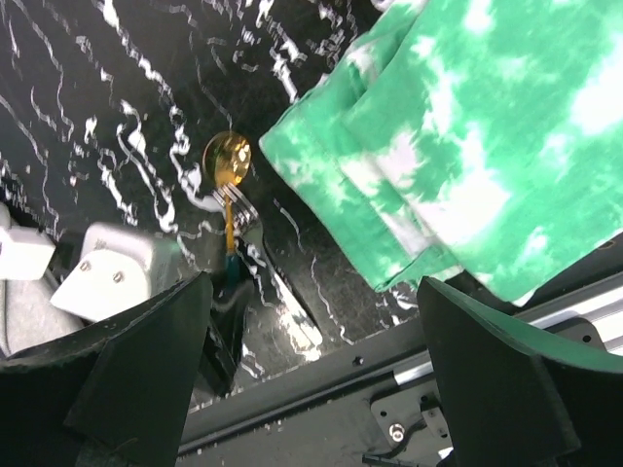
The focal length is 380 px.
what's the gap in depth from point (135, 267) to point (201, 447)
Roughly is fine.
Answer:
Around 22 centimeters deeper.
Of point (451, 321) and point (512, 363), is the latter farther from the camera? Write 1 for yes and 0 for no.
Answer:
0
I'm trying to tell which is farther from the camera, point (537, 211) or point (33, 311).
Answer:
point (33, 311)
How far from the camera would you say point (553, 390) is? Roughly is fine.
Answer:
Somewhere near 7 centimeters.
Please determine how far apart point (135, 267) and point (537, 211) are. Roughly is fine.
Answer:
The distance is about 26 centimeters.
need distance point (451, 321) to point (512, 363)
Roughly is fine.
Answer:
approx 4 centimeters
